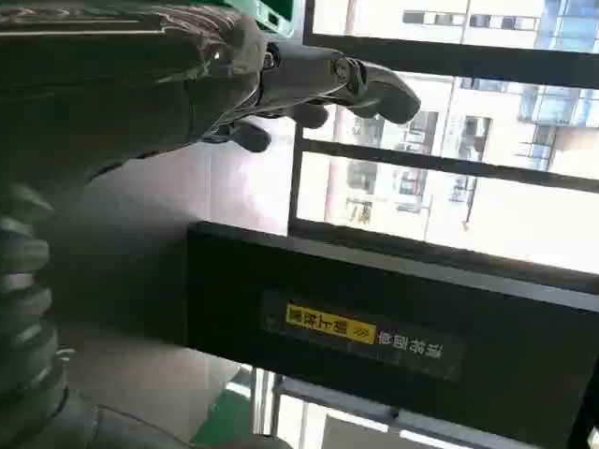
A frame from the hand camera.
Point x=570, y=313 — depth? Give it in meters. roughly 0.322 meters
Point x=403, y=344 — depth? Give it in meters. roughly 0.381 meters
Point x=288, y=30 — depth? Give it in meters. roughly 0.386 meters
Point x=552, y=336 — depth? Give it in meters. roughly 0.332 meters
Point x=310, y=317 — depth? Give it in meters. roughly 0.409 meters
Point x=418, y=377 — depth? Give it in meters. roughly 0.383 meters
